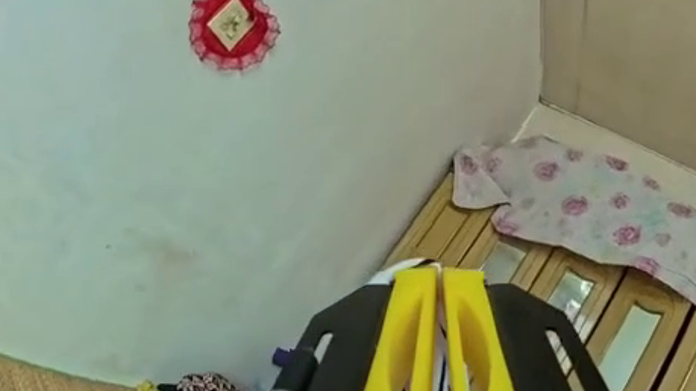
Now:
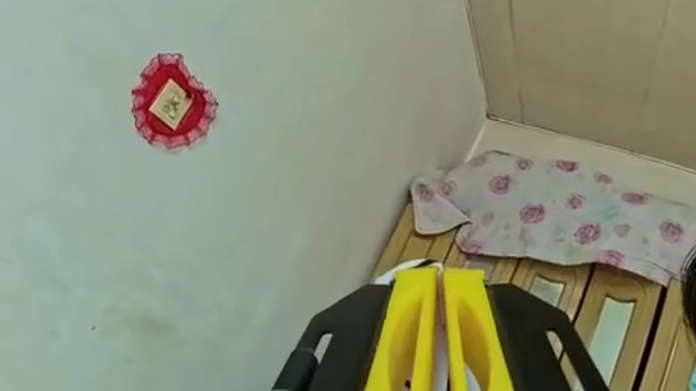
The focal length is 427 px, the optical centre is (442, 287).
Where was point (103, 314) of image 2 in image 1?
[122, 233]
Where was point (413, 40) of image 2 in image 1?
[483, 8]
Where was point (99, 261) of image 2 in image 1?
[126, 176]
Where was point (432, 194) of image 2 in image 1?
[476, 168]
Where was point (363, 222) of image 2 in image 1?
[401, 183]
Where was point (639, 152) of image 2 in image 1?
[686, 164]
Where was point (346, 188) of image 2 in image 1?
[391, 146]
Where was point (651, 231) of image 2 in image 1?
[691, 246]
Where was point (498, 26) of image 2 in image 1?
[569, 11]
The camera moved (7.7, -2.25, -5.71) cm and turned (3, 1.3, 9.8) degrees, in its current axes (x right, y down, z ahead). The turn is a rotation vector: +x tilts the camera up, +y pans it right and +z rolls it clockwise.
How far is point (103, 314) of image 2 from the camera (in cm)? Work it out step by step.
Same point in image 1: (122, 233)
Lens distortion: too large to triangulate
Depth by eye ≈ 96.4 cm
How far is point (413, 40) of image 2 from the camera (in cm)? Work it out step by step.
Same point in image 1: (483, 8)
Lens distortion: too large to triangulate
Depth by eye ≈ 185.1 cm
